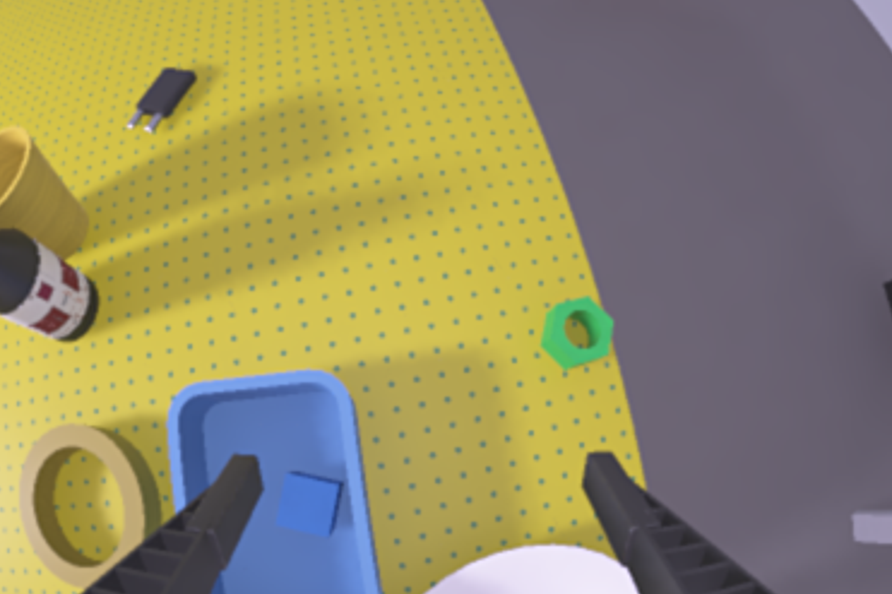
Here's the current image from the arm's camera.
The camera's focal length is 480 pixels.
Q1. How much reach is still needed along the approach axis to get level with the bottle?
A1. 67 mm.

Q2. Hey, is the tray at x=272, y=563 within 360 mm of your fingertips right now? Yes or no?
A2. Yes.

Q3. Where's the bottle relative to the claw, left or right?
A3. Left.

Q4. Required end-effector translation to the cube at x=308, y=503?
A4. 58 mm to the left, 61 mm down, 64 mm forward.

Q5. How far would the fingers have to move in a straight line to touch the nut at x=587, y=321?
A5. 181 mm.

